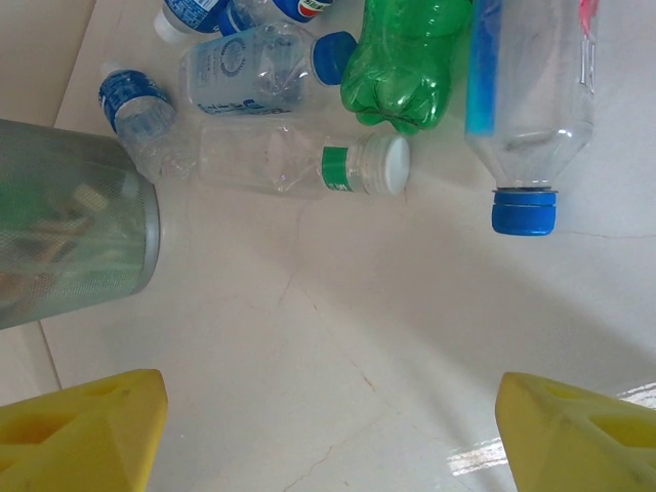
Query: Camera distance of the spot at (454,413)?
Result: 28 centimeters
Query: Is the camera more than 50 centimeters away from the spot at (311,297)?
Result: Nope
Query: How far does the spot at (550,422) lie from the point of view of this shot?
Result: 7 centimeters
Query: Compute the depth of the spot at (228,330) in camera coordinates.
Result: 42 centimeters
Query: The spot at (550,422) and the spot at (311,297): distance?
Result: 28 centimeters
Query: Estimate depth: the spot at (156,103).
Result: 41 centimeters
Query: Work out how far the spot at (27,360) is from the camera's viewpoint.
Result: 80 centimeters
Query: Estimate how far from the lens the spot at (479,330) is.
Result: 26 centimeters
